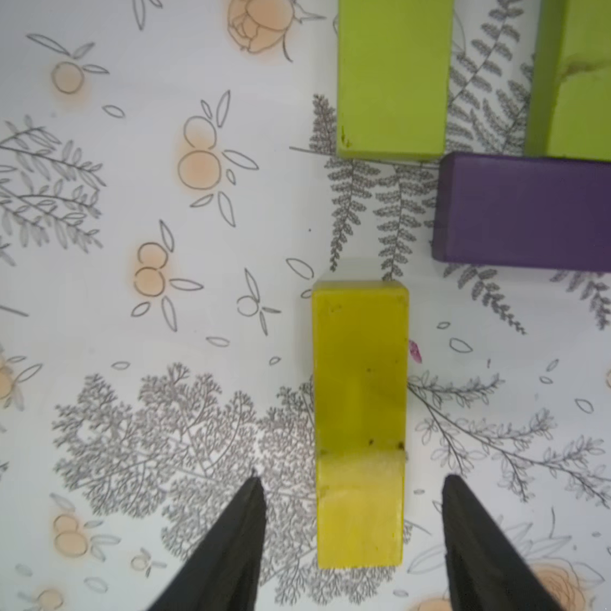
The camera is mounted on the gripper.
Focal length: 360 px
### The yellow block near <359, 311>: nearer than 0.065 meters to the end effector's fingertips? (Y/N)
Y

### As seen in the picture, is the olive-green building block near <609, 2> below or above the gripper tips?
above

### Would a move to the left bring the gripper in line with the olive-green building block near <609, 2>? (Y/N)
N

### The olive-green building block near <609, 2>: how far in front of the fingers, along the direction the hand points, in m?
~0.054 meters

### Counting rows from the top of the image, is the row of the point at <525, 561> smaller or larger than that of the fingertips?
larger

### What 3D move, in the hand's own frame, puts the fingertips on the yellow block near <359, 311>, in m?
right 0.003 meters, up 0.035 meters, forward 0.030 meters

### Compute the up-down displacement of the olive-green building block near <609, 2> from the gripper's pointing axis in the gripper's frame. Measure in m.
up 0.108 meters

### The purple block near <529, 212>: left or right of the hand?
right

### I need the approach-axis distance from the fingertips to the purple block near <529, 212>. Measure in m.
~0.039 meters

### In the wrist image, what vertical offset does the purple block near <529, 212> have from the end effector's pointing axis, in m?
up 0.060 meters

